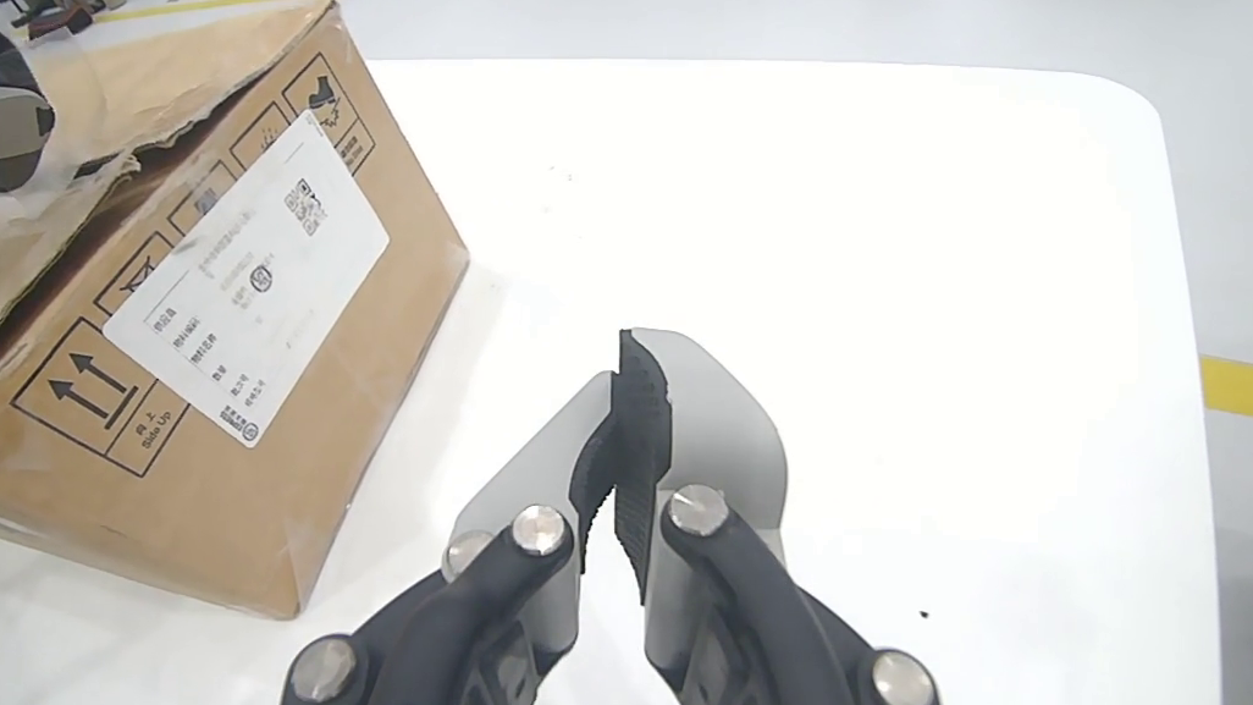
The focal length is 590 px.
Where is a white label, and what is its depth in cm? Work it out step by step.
Position in the image: (237, 310)
Edges: (201, 219), (327, 333)
Span in the image = sqrt((327 - 201)**2 + (333 - 219)**2) = 170 px
True span ~ 7.1 cm
Distance from the camera = focal length * true span / span in the image = 590 * 7.1 / 170 = 24.6 cm
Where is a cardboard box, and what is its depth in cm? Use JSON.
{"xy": [9, 418], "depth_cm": 16.1}
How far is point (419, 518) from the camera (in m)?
0.28
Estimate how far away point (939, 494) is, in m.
0.24
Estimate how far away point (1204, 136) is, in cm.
114.4
